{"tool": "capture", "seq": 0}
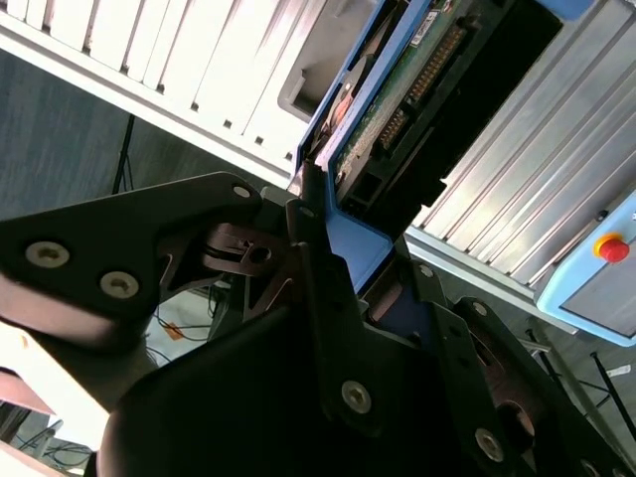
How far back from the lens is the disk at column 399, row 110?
Looks like 12.0 centimeters.

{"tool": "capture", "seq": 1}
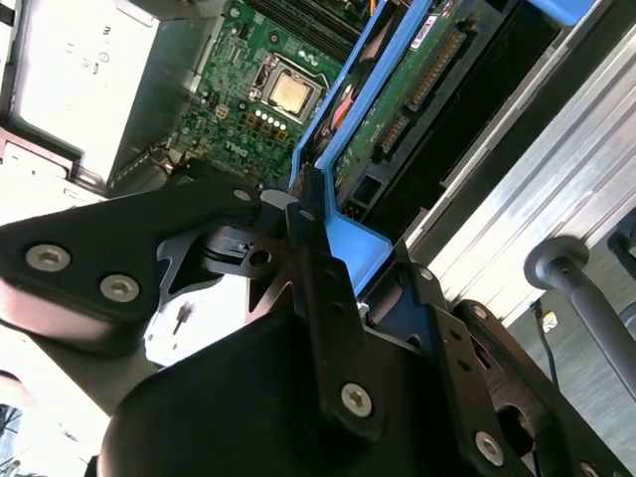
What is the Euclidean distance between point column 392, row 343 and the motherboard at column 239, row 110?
They're about 37.9 centimeters apart.

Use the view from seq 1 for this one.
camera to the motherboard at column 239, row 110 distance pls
41.9 centimeters from the camera.

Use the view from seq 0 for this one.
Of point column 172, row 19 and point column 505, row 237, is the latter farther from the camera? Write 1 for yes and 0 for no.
1

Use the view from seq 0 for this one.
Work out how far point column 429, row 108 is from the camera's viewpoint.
Looks like 11.6 centimeters.

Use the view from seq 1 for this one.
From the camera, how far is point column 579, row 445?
It's about 8.2 centimeters away.

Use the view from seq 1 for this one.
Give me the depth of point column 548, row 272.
Its depth is about 51.0 centimeters.

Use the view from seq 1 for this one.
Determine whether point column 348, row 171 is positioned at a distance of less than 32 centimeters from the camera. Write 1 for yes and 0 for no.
1

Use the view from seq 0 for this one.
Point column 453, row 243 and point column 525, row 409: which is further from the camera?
Point column 453, row 243 is farther.

